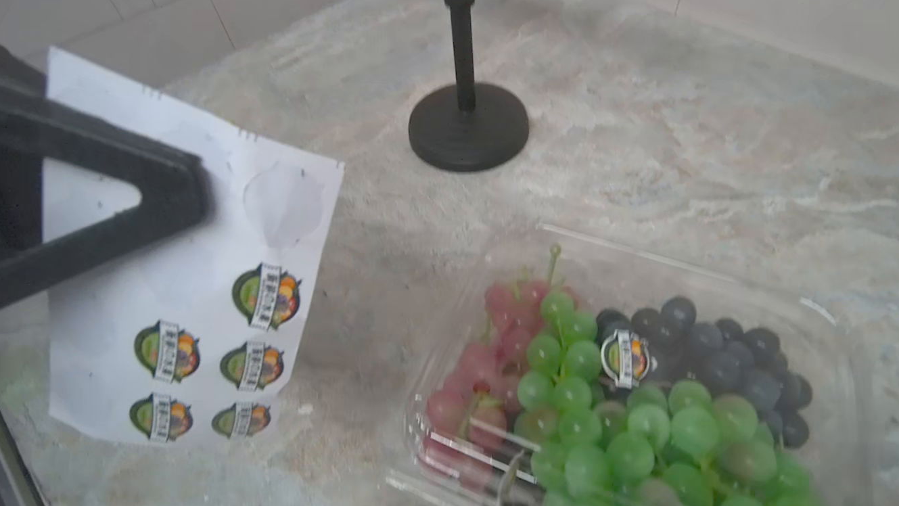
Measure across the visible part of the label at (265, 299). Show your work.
Actual size ≈ 2.1 cm
Edge pixels: (260, 329), (272, 265)
Size in pixels = sqrt((272 - 260)^2 + (329 - 265)^2) = 65 px
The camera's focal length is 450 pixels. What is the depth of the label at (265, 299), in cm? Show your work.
Depth = focal length * actual size / size in pixels = 450 * 2.1 / 65 = 14.5 cm
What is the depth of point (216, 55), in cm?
58.4
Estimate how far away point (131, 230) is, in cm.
12.4
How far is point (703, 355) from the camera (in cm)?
23.4
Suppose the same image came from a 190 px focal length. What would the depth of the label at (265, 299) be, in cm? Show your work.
Depth = focal length * actual size / size in pixels = 190 * 2.1 / 65 = 6.1 cm
